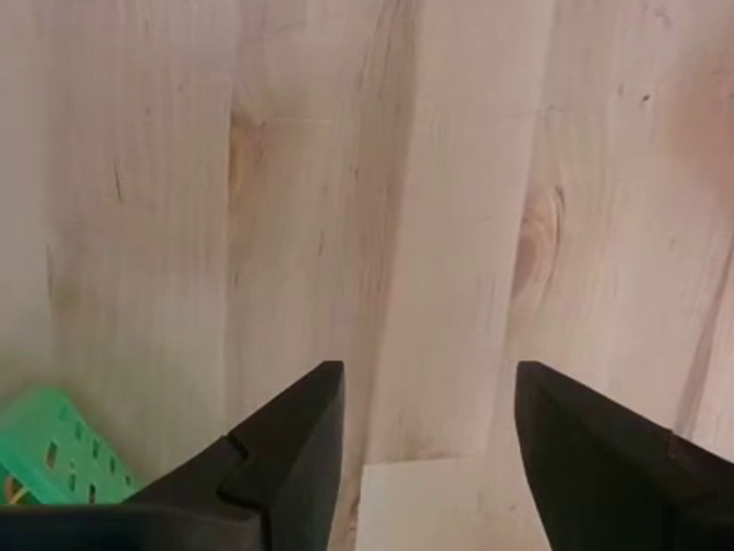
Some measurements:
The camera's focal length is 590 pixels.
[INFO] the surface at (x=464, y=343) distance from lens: 195 millimetres
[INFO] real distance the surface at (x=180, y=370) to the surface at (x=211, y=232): 41 millimetres
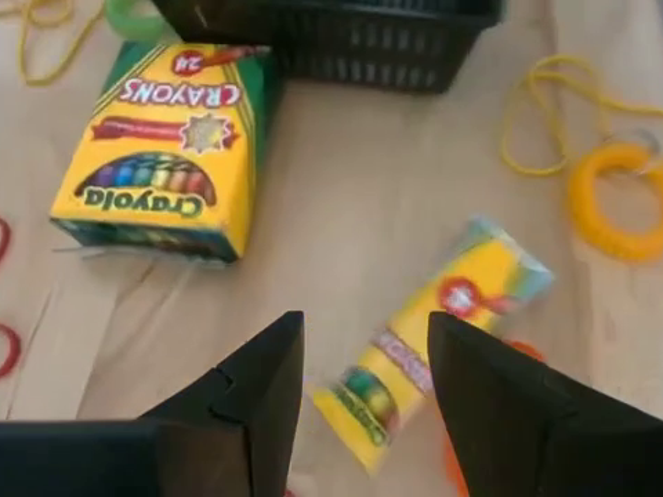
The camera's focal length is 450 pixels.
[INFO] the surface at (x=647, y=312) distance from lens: 171 millimetres
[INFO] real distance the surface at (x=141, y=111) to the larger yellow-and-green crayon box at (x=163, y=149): 25 millimetres
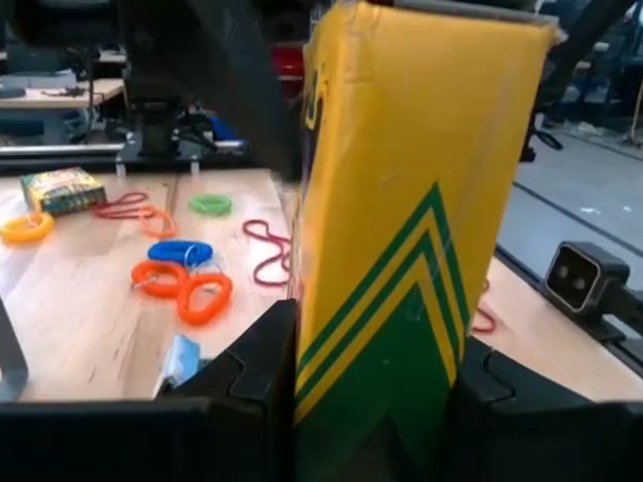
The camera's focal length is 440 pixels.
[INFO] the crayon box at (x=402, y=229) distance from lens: 60 millimetres
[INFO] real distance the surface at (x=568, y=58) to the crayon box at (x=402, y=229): 845 millimetres
